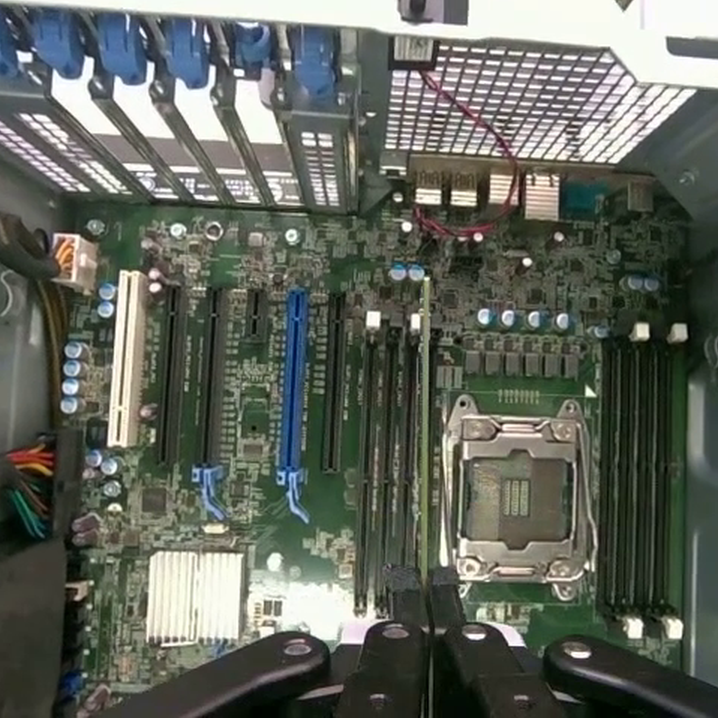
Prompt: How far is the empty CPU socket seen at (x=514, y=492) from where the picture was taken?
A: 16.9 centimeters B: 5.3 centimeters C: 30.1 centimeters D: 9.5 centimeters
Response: C

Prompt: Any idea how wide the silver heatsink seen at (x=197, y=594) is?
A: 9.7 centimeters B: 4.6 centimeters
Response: B

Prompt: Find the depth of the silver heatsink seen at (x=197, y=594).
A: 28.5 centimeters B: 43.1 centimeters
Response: A

